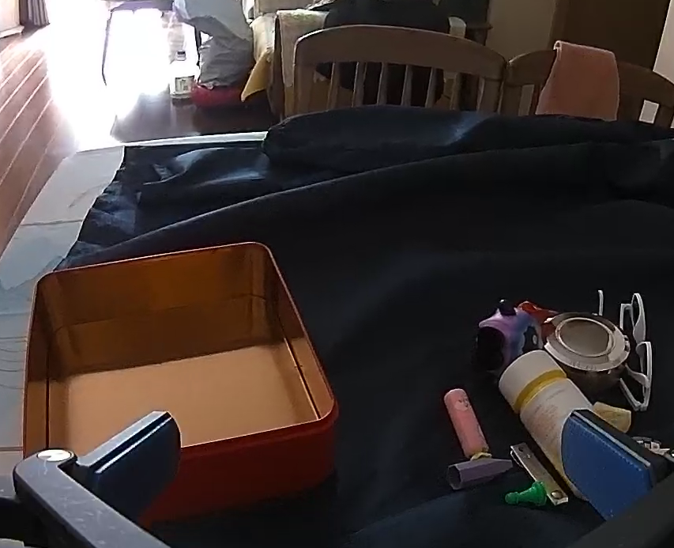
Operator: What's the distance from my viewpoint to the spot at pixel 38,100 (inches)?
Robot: 116.8 in
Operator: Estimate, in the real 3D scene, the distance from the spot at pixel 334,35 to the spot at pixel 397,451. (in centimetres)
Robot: 99.4 cm
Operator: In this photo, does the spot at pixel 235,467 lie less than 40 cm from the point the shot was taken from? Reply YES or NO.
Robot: YES
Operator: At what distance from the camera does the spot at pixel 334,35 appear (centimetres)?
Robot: 116.4 cm
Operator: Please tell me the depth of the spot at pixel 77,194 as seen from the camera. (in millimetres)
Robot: 624 mm
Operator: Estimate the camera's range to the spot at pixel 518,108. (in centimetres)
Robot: 121.0 cm
